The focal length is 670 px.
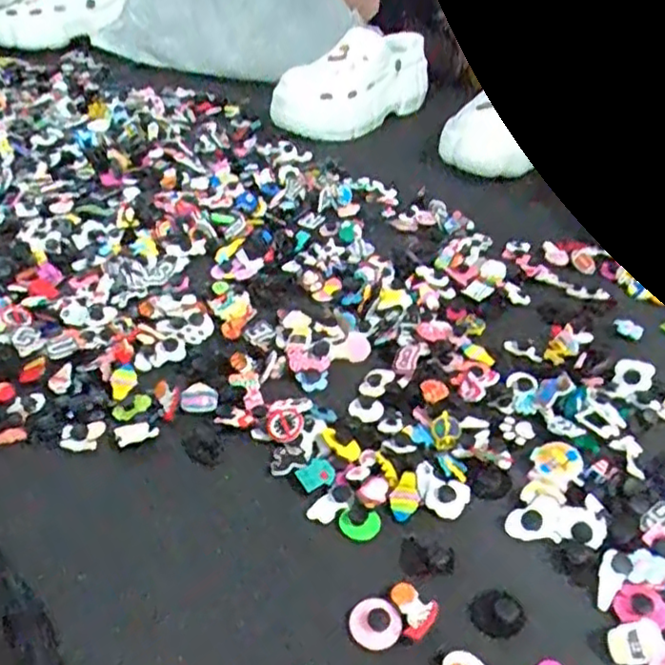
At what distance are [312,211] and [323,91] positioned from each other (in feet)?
0.803

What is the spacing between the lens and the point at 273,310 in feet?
1.849

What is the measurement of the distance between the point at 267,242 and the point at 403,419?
0.844 feet

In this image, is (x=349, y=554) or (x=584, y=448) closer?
(x=349, y=554)

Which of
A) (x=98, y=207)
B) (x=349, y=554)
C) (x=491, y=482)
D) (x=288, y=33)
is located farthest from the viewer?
(x=288, y=33)

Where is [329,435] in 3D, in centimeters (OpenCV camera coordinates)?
(-0.2, 7.0, 45.0)

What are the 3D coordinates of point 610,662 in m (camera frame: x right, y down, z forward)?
(0.139, 0.165, 0.333)

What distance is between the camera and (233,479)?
16.58 inches

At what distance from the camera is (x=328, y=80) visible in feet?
2.850

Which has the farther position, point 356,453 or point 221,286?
point 221,286

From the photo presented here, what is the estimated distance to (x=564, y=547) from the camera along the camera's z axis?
1.256ft

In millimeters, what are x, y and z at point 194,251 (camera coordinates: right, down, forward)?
(-130, -77, 633)

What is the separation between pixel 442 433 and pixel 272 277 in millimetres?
231

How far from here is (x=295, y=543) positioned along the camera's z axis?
15.32 inches

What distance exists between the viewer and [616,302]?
1.974ft

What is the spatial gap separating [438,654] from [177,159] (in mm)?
648

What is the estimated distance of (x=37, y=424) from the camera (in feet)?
1.483

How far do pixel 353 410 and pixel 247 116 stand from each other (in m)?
0.589

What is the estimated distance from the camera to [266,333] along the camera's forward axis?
541mm

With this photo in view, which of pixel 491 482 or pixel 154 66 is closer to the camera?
pixel 491 482

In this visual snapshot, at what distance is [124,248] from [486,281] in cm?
33.6

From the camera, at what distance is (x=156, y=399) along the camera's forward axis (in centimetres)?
47.1

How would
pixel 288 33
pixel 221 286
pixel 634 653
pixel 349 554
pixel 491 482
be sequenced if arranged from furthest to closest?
pixel 288 33 → pixel 221 286 → pixel 491 482 → pixel 349 554 → pixel 634 653
